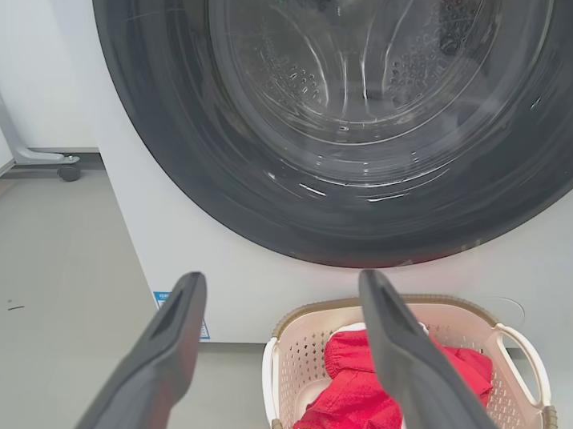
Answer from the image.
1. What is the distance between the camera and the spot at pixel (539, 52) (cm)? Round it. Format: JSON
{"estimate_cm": 29}
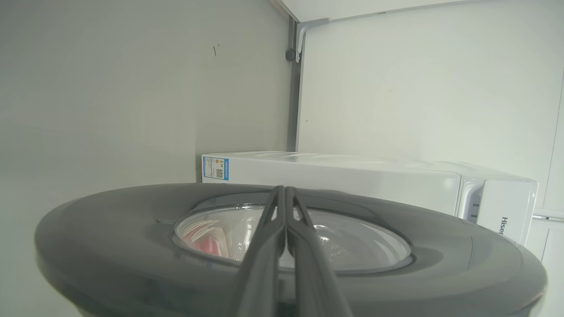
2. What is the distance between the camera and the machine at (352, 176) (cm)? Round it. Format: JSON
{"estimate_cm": 40}
